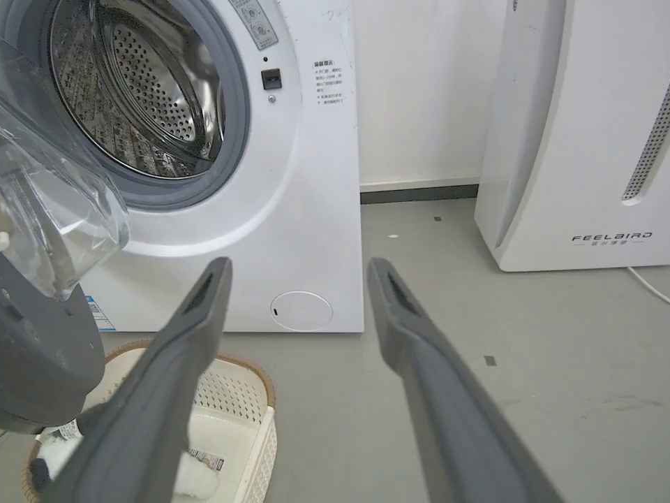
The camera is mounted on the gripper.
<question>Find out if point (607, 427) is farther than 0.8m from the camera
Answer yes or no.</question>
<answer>no</answer>
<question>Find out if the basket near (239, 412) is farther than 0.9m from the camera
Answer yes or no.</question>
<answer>no</answer>
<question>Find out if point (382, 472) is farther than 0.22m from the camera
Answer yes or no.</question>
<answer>yes</answer>
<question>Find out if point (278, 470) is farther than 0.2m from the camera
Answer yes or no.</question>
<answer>yes</answer>
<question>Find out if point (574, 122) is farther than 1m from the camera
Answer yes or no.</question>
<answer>no</answer>
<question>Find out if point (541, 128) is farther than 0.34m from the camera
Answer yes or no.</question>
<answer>yes</answer>
